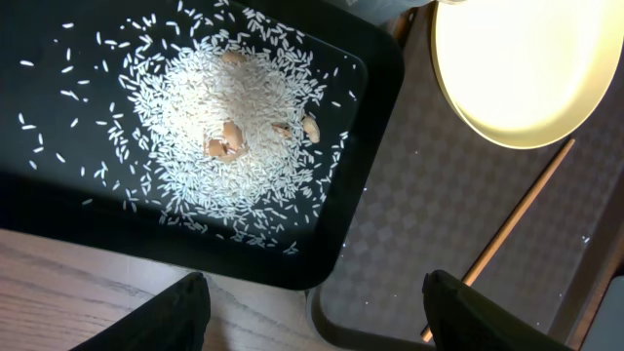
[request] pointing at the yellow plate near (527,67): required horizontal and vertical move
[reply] right: 7.5in, up: 1.4in
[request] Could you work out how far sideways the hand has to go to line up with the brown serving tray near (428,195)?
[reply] right: 4.0in
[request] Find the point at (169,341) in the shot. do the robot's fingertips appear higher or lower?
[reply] higher
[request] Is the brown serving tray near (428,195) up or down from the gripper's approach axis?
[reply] down
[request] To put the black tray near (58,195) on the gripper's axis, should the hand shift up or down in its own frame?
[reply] down
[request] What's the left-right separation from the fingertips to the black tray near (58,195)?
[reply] left: 6.9in
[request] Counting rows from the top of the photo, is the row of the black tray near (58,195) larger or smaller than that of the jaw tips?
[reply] smaller
